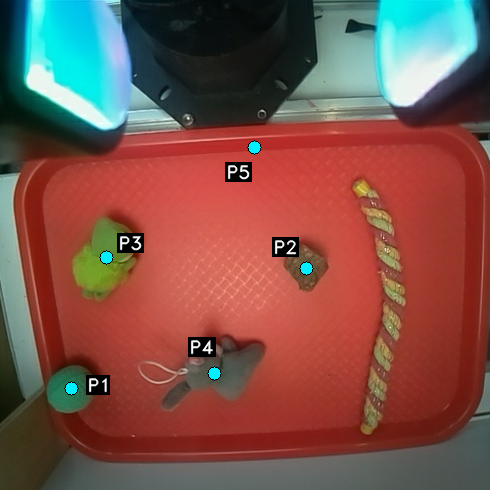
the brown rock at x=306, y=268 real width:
3.4 centimetres
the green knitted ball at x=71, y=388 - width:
4.2 centimetres
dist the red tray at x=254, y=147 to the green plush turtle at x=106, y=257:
14.7 centimetres
